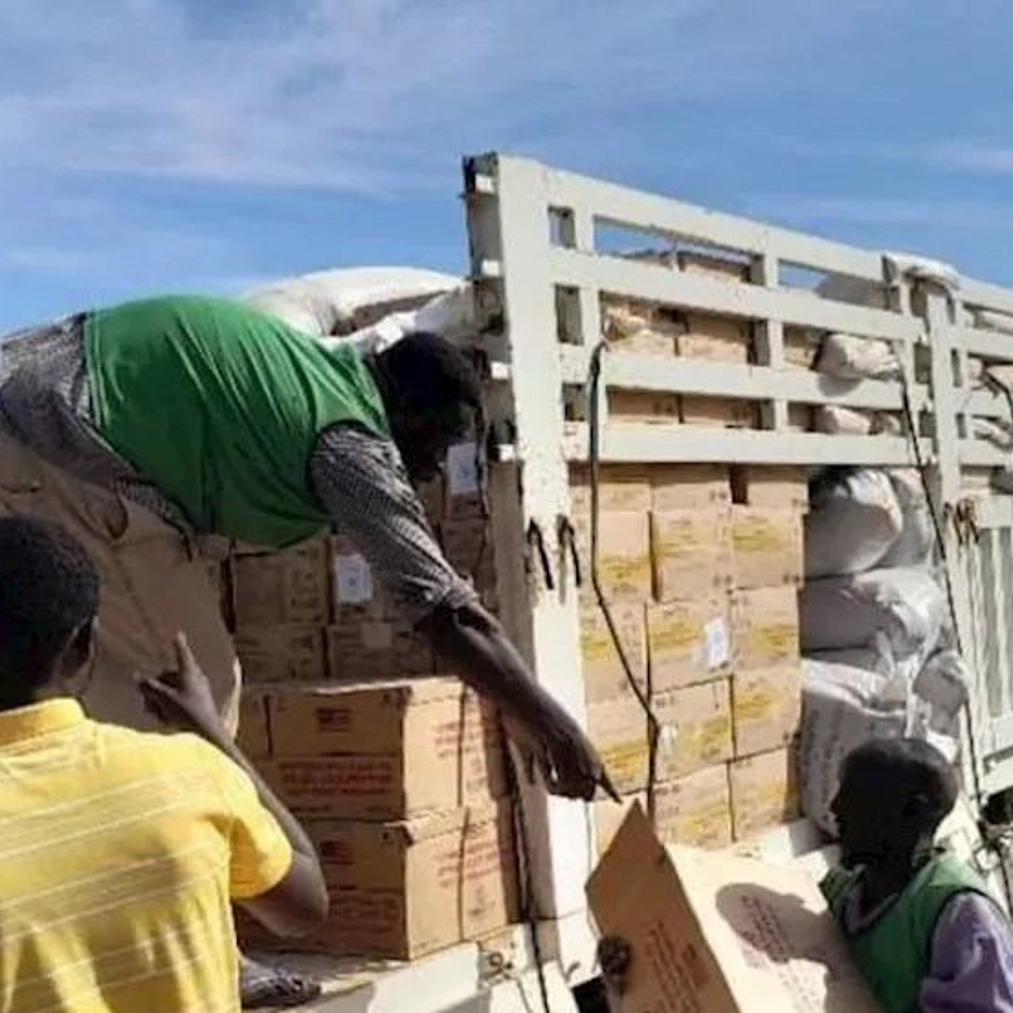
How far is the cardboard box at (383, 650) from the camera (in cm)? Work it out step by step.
Endpoints: (326, 659), (433, 655)
True span ≈ 22.8 cm
Span in pixels = sqrt((433 - 326)^2 + (659 - 655)^2) = 107 px
Focal length ≈ 1870 px
Depth = focal length * true span / span in pixels = 1870 * 22.8 / 107 = 398.5 cm
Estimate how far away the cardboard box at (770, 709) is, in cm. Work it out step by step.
Endpoints: (766, 665), (766, 751)
True span ≈ 21.3 cm
Span in pixels = 751 - 665 = 86 px
Depth = focal length * true span / span in pixels = 1870 * 21.3 / 86 = 463.2 cm
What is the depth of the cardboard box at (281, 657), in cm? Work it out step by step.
Endpoints: (239, 655), (326, 650)
True span ≈ 19.3 cm
Span in pixels = sqrt((326 - 239)^2 + (655 - 650)^2) = 87 px
Depth = focal length * true span / span in pixels = 1870 * 19.3 / 87 = 414.8 cm
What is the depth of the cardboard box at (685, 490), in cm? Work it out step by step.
Endpoints: (650, 488), (731, 484)
True span ≈ 19.1 cm
Span in pixels = sqrt((731 - 650)^2 + (488 - 484)^2) = 81 px
Depth = focal length * true span / span in pixels = 1870 * 19.1 / 81 = 441.0 cm
